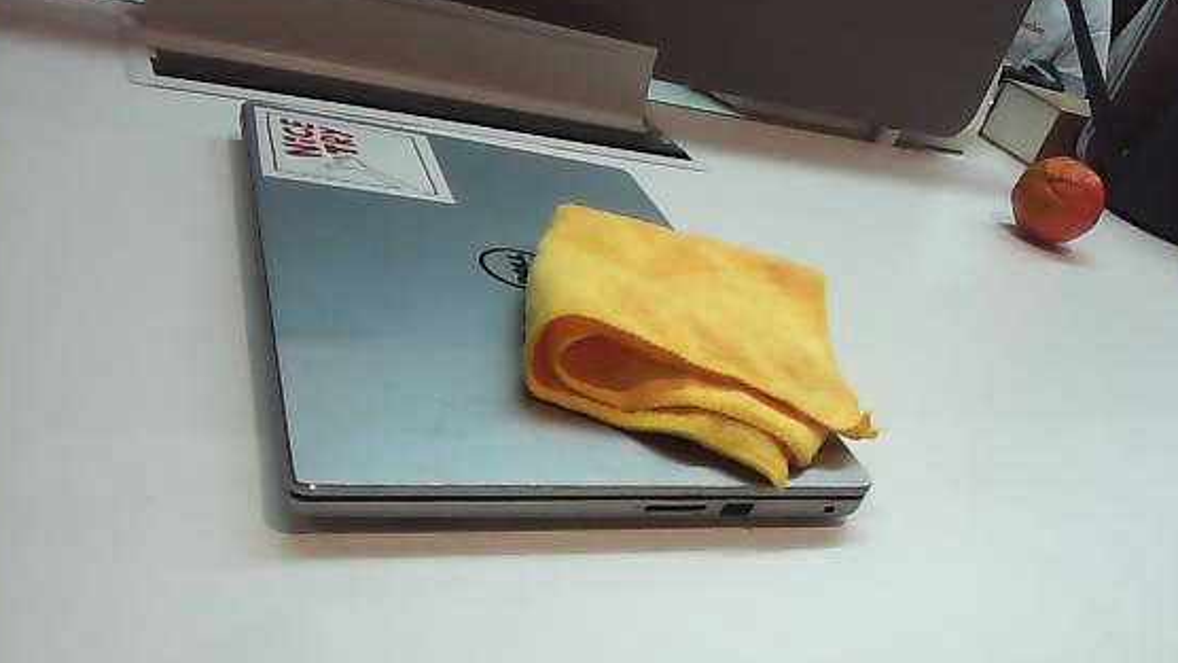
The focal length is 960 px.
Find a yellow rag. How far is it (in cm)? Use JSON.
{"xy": [662, 329], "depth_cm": 37.9}
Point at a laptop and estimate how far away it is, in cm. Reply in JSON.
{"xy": [397, 231], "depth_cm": 44.8}
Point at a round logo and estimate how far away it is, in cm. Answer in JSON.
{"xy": [507, 265], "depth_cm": 45.7}
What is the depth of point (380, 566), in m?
0.30
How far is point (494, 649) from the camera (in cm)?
29.1
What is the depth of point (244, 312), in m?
0.39
